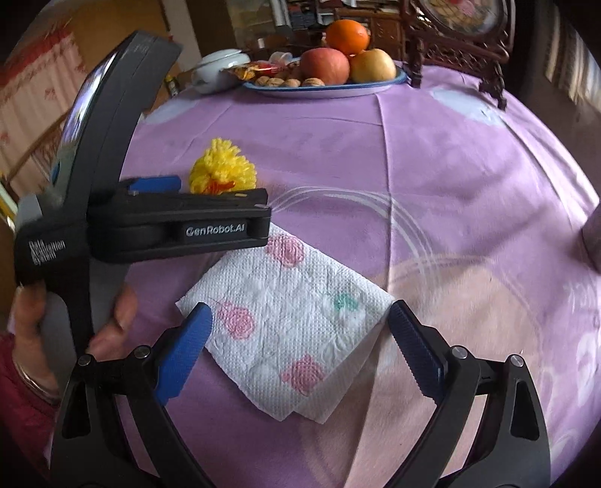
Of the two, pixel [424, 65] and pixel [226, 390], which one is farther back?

Pixel [424, 65]

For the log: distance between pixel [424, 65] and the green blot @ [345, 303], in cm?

Around 63 cm

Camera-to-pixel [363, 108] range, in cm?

Around 26 cm

